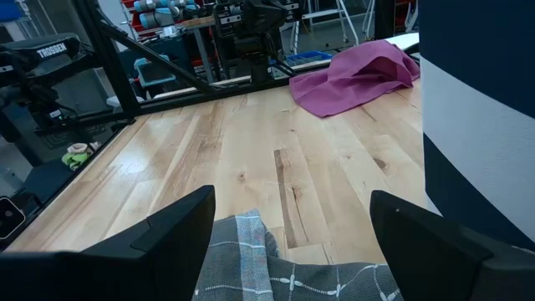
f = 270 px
How would the gripper need to translate, in its own coordinates, for its tips to touch the grey cloth at pixel (x=250, y=267)? Round it.

That's 0.02 meters left, 0.09 meters down and 0.06 meters forward.

